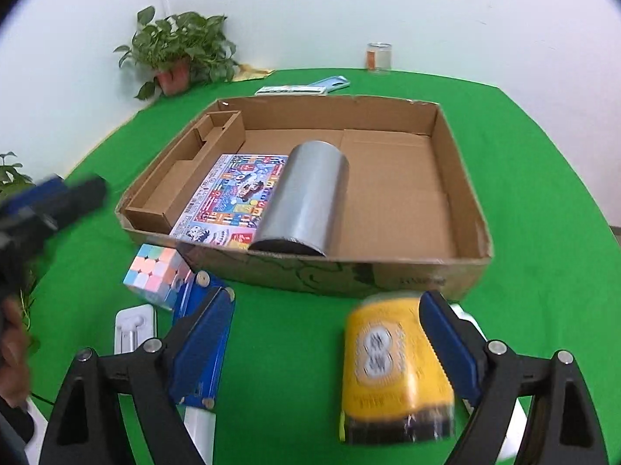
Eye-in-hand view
Question: How far does the green table cloth at (531,276) sit from the silver can at (301,215)? Measure in mm.
Answer: approx. 296 millimeters

Question: Camera-to-pastel puzzle cube range? Measure in mm.
Answer: approx. 236 millimeters

Question: Give me the width of the silver can at (301,215), please. Measure in mm.
Answer: approx. 73 millimeters

Question: What depth would a depth sensor at the camera report for the green table cloth? Measure in mm.
Answer: approx. 256 millimeters

